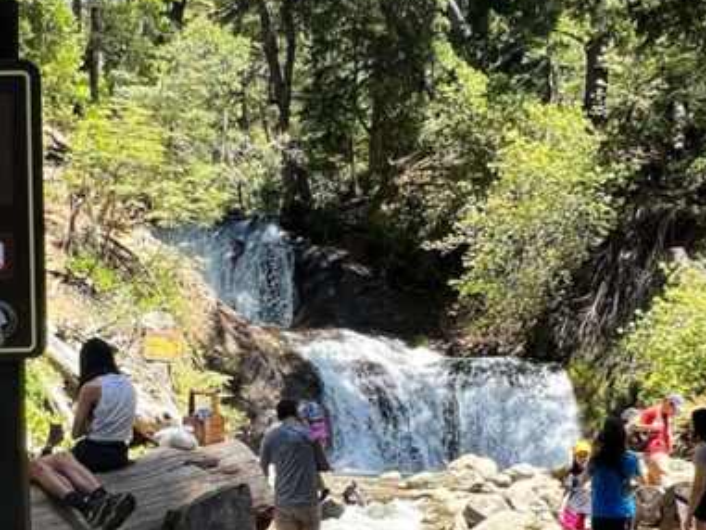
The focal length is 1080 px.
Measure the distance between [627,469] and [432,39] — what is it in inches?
829

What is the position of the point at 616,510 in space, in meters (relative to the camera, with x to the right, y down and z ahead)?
(2.10, 2.00, 8.95)

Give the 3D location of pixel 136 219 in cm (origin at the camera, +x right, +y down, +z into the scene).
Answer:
(-462, -97, 2256)

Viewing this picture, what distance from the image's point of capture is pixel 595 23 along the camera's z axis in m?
9.24

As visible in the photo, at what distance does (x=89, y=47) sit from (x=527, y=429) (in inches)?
636

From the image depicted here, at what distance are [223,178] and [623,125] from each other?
415 inches

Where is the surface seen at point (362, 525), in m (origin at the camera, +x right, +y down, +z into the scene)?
(0.11, 3.65, 15.03)

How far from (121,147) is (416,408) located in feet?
25.2

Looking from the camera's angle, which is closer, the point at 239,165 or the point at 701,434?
the point at 701,434

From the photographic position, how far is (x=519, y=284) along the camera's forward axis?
2320 cm

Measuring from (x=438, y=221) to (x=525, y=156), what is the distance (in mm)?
4743

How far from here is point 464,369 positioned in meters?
22.1

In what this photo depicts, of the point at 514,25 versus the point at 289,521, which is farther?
the point at 514,25

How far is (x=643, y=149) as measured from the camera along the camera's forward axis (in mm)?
23393

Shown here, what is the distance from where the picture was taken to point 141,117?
21.7m

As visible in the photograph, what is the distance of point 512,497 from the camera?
16.3 metres

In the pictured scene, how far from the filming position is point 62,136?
22929mm

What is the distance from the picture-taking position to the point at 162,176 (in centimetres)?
2214

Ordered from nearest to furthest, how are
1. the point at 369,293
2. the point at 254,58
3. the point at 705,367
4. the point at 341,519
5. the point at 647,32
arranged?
1. the point at 647,32
2. the point at 341,519
3. the point at 705,367
4. the point at 369,293
5. the point at 254,58

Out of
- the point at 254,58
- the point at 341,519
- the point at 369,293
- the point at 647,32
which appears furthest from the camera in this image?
the point at 254,58

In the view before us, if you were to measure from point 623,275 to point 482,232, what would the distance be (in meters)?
3.06

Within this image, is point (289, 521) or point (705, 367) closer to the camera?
point (289, 521)

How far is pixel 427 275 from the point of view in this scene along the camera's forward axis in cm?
2805
